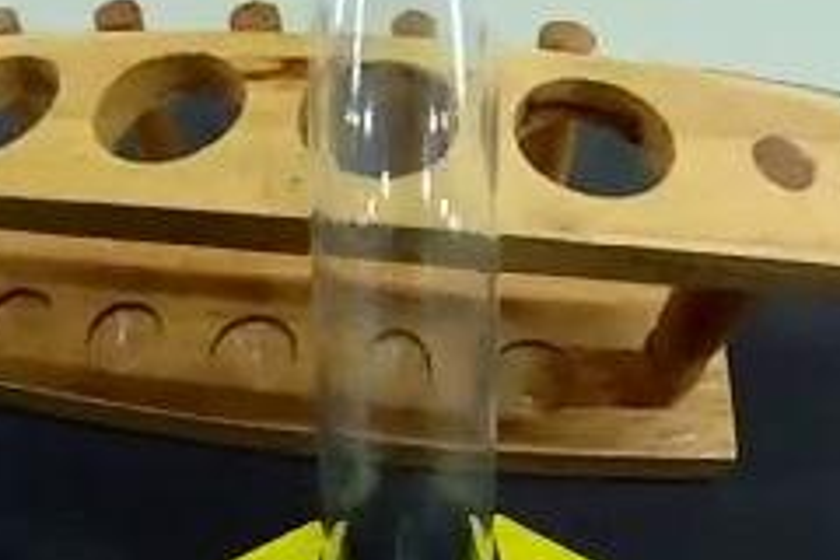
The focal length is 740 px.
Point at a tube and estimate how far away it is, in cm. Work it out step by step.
Location: (400, 110)
Endpoints: (313, 236), (495, 236)
Span in the image = 495 - 313 = 182 px
True span ≈ 2.1 cm
Depth = focal length · true span / span in the image = 740 · 2.1 / 182 = 8.5 cm
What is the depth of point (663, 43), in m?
1.518
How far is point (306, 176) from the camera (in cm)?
8.7
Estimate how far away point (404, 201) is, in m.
0.081
